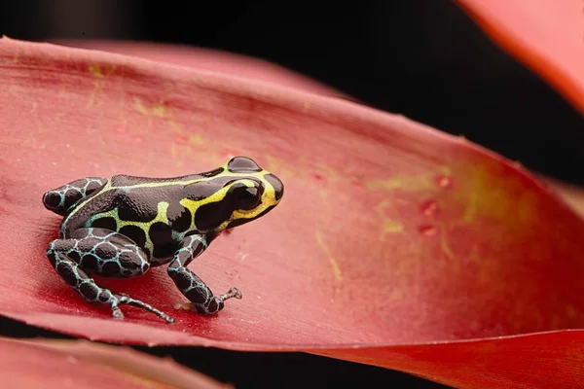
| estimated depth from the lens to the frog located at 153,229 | 0.072 m. |
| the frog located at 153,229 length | 0.018 m. |
